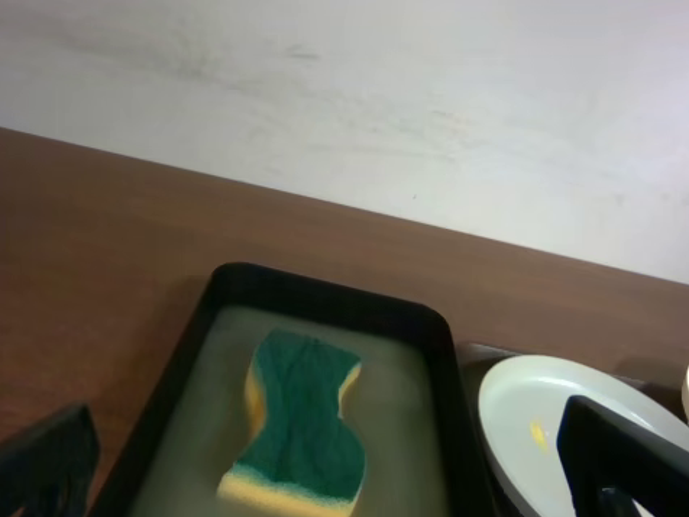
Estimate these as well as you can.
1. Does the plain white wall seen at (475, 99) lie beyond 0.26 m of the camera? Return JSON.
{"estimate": true}
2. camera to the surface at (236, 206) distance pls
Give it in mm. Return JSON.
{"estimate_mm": 553}
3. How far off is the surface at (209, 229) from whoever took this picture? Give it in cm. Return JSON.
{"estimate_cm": 49.0}
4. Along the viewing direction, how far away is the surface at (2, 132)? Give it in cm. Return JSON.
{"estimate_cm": 56.6}
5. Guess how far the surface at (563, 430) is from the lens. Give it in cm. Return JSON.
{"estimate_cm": 9.7}
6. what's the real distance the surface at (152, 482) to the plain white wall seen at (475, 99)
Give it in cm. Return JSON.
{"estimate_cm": 52.0}
